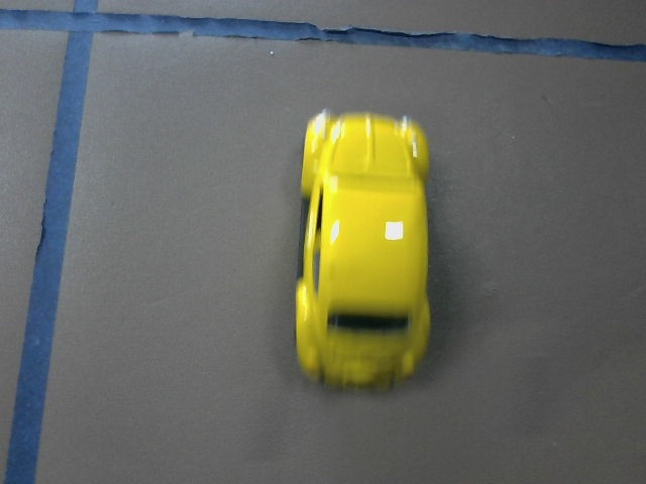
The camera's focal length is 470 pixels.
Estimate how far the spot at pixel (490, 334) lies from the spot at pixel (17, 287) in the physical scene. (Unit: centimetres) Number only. 17.9
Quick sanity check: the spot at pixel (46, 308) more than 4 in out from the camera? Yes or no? yes
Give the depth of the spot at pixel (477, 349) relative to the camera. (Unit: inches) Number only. 7.1
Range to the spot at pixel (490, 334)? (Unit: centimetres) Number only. 18.3
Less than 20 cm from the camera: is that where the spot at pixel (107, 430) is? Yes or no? yes
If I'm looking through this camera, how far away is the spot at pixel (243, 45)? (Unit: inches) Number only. 8.1
